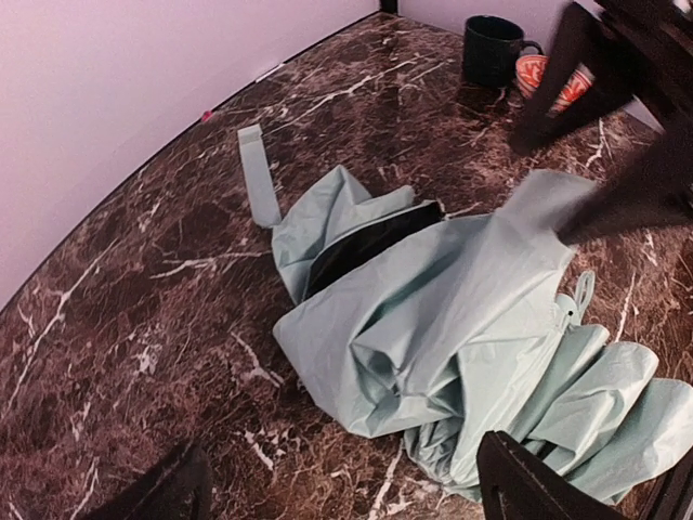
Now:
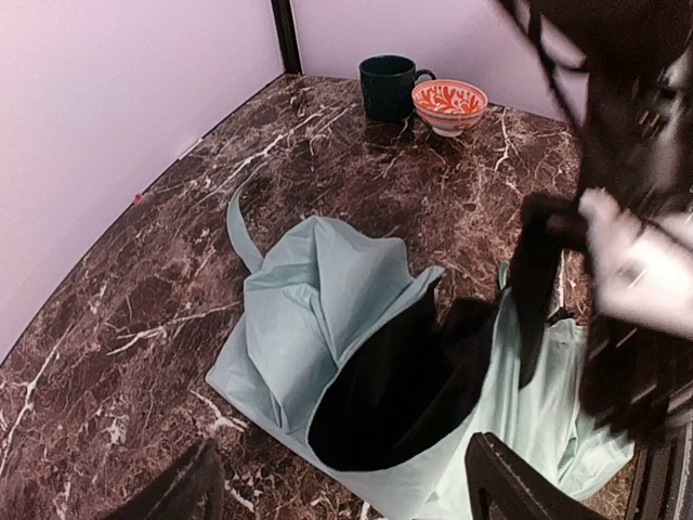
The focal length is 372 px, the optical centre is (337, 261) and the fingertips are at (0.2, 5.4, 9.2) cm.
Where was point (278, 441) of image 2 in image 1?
[314, 404]
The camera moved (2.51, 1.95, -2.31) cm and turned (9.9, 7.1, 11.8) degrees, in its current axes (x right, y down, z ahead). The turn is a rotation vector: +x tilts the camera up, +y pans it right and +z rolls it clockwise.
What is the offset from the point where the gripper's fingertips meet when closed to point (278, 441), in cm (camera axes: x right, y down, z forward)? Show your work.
Match in image 1: (314, 404)
Lens distortion: too large to triangulate
Depth by eye ≈ 28.7 cm
Right of the camera ≈ -5.0 cm
Down from the camera ≈ 15.2 cm
Offset = (right, down, depth) - fingertips = (-5.0, 15.2, 28.7) - (0.2, 5.4, 9.2) = (-5.2, 9.8, 19.5) cm
Is that point where the fingertips would close? no
